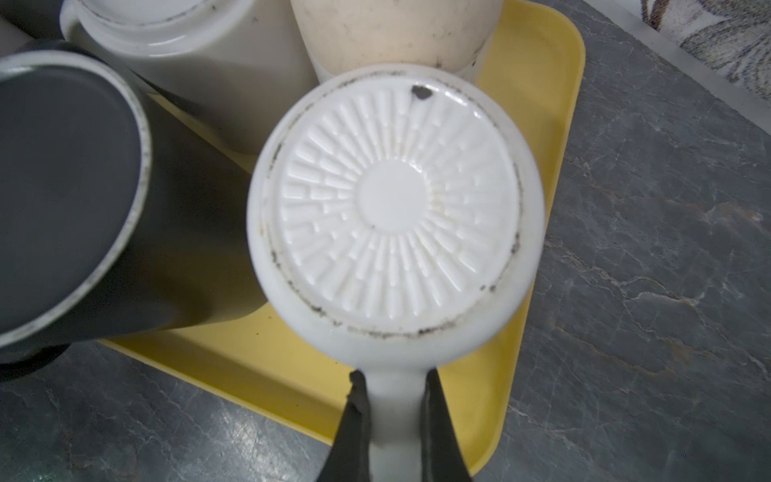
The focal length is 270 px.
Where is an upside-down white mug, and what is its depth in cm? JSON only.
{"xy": [391, 208], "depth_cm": 8.2}
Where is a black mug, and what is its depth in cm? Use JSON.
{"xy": [188, 251], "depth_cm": 8.9}
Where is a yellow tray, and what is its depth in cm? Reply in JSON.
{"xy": [555, 105], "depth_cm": 17.5}
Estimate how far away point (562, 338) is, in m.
0.15
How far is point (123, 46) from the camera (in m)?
0.11
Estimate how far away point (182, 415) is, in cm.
15.2
